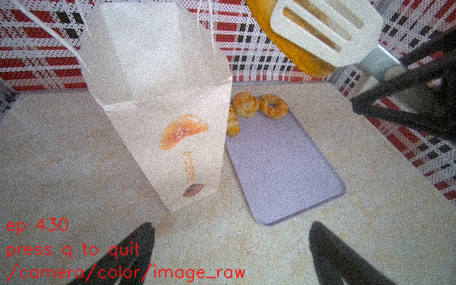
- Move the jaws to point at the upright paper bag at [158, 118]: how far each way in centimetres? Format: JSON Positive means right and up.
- {"right_cm": -6.5, "up_cm": 3.9}
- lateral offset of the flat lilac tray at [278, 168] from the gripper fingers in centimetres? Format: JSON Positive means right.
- {"right_cm": 12.8}
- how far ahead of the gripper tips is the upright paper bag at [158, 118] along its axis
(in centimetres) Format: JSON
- {"result_cm": 7.9}
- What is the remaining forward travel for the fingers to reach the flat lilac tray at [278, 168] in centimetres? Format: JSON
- {"result_cm": 28.5}
